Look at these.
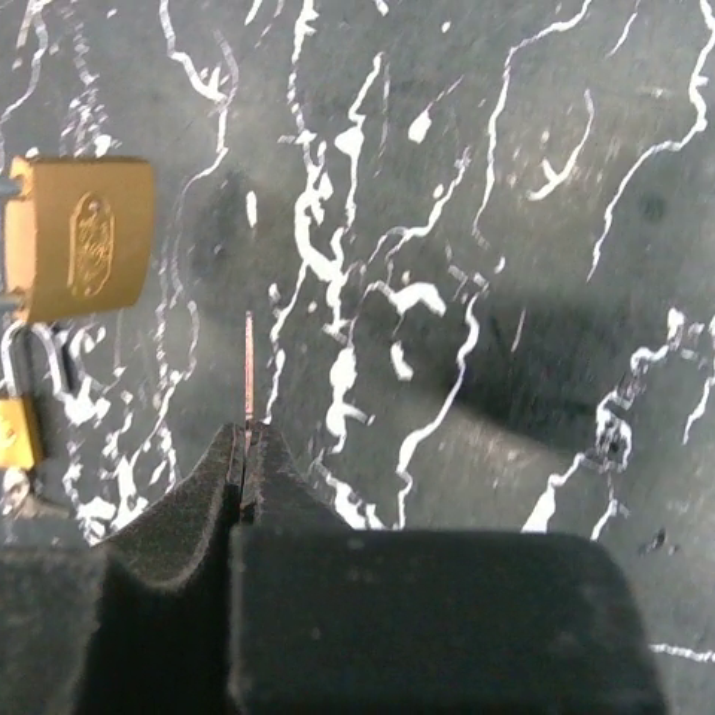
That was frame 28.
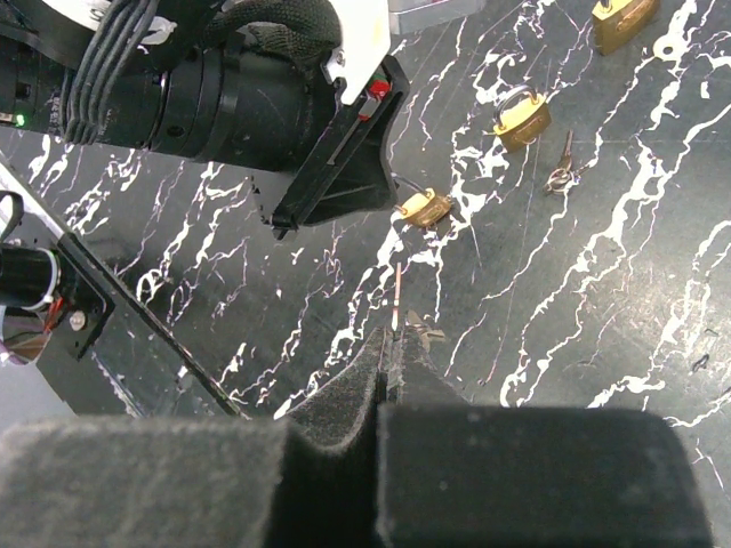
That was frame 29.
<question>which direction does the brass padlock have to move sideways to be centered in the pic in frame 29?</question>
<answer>Left.</answer>
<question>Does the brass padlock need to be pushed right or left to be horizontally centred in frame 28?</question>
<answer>Right.</answer>
